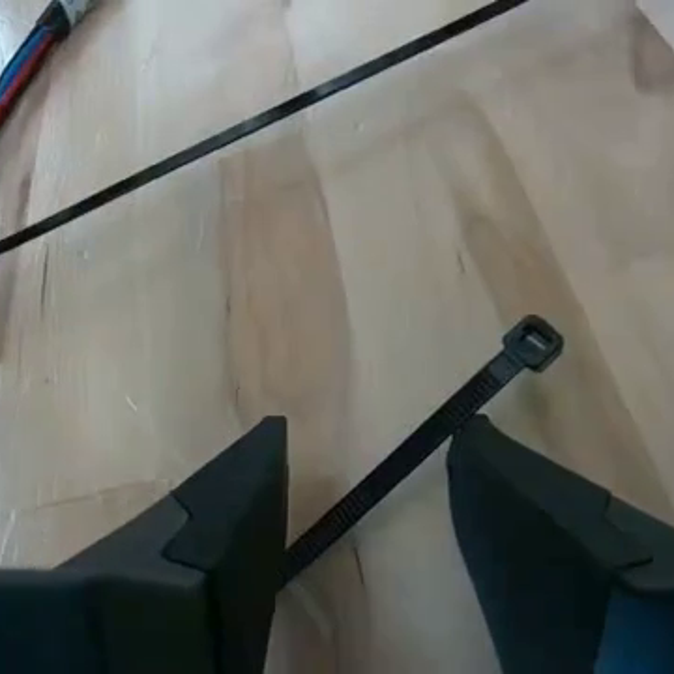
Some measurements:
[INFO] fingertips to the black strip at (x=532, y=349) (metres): 0.034
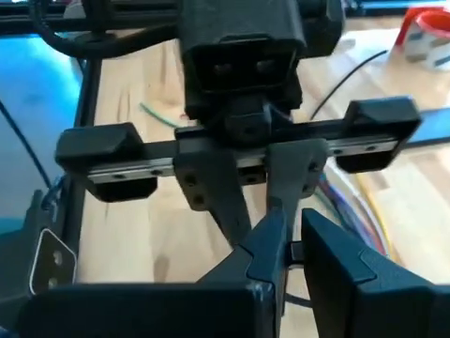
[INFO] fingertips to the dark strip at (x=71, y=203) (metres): 0.232
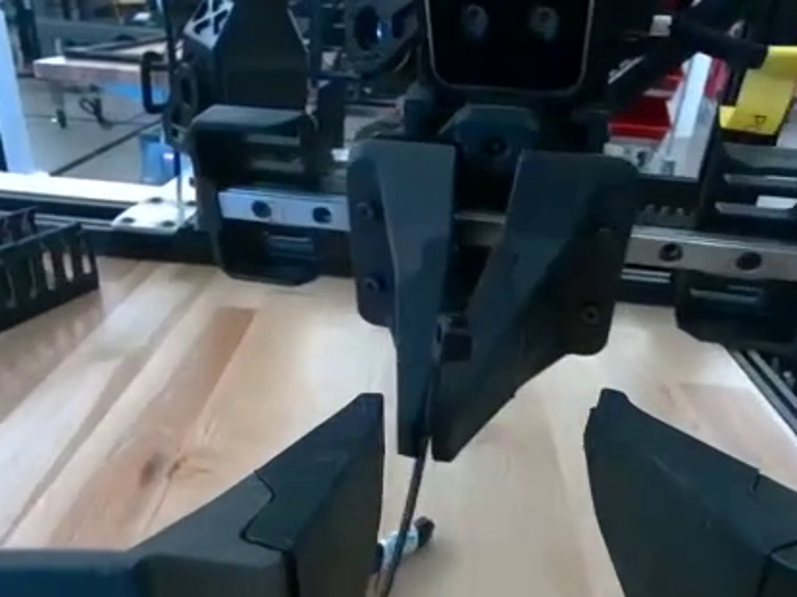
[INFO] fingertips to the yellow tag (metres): 0.118
